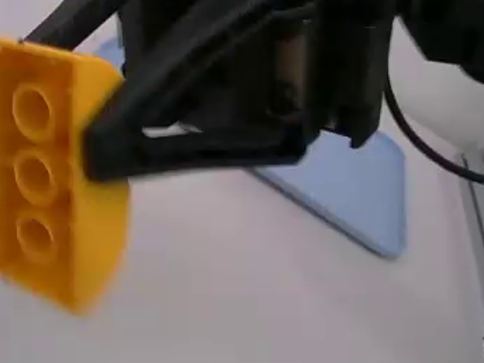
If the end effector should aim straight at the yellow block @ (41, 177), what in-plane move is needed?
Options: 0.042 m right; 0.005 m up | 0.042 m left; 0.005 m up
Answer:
0.042 m left; 0.005 m up
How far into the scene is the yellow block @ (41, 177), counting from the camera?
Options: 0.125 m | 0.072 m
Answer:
0.125 m
